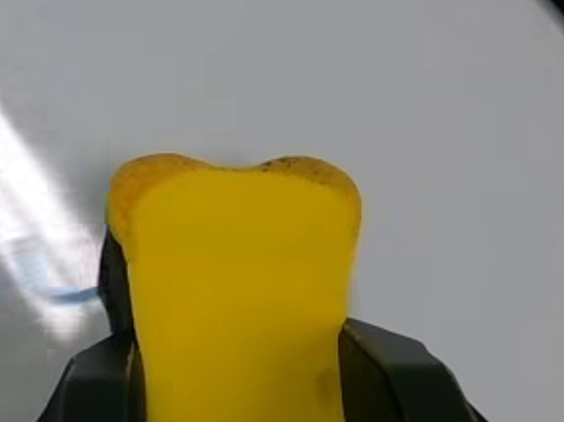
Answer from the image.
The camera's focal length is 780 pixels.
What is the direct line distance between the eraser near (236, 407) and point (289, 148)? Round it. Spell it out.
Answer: five centimetres
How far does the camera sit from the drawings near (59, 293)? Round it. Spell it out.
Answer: eleven centimetres
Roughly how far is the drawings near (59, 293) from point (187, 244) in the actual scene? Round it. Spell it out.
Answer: three centimetres
